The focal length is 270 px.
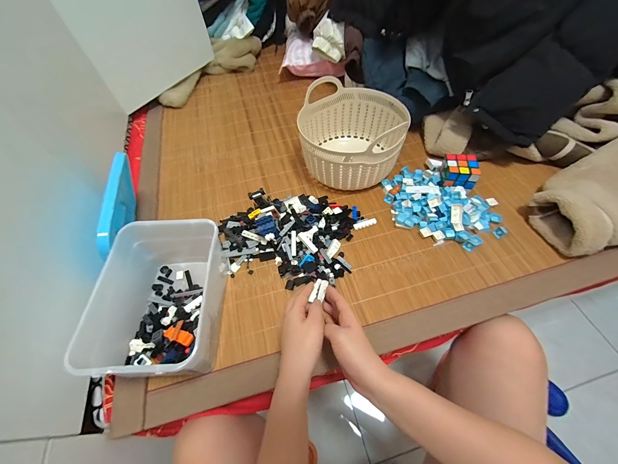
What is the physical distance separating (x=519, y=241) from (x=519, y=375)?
9.27 inches

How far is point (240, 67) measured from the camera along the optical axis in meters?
0.915

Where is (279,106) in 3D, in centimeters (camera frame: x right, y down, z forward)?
(-8.9, -37.4, 80.6)

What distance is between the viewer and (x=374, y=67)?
64.5cm

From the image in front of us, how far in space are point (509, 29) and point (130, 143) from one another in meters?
0.912

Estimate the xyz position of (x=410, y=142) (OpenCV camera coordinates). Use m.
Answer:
(0.260, -0.228, 0.689)

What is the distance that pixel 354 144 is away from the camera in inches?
27.39

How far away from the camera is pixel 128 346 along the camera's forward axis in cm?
41.1

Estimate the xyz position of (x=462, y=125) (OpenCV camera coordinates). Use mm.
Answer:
(354, -245, 621)

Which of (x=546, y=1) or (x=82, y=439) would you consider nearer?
(x=82, y=439)

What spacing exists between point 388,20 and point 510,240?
0.543 meters

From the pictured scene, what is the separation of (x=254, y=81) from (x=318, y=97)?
0.785ft

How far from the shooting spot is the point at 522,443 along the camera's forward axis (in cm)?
29.3

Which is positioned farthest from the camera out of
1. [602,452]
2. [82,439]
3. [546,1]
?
[602,452]

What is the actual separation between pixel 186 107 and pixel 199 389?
770 mm

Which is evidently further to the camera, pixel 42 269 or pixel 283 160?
pixel 283 160

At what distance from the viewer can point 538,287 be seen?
1.496 feet

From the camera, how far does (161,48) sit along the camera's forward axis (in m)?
0.799

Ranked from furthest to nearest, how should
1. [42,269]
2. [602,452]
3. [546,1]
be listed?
[602,452] > [546,1] > [42,269]

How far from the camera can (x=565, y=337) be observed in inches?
32.82

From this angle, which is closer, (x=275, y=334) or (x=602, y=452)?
(x=275, y=334)

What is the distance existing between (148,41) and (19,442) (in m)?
0.920

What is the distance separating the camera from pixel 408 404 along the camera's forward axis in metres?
0.305
